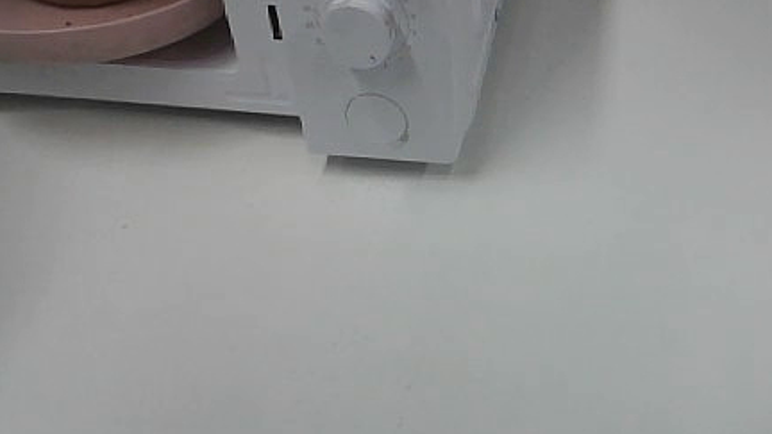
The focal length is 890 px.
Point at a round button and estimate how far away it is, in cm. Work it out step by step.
Pixel: (363, 33)
Edge pixels: (332, 57), (389, 0)
Apparent size = √((389 - 332)² + (57 - 0)²) = 81 px
Actual size ≈ 4.0 cm
Distance = focal length × actual size / apparent size = 890 × 4.0 / 81 = 44.0 cm
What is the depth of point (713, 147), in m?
0.542
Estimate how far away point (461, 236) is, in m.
0.496
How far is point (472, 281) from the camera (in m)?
0.475
